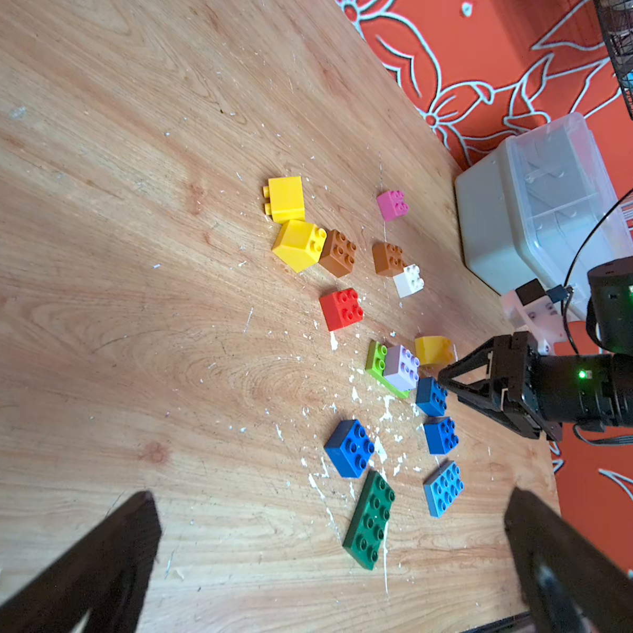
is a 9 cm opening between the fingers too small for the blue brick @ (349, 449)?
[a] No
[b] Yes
a
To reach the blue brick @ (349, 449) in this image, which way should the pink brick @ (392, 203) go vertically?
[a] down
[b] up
a
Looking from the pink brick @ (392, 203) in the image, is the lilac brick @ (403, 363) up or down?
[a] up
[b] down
b
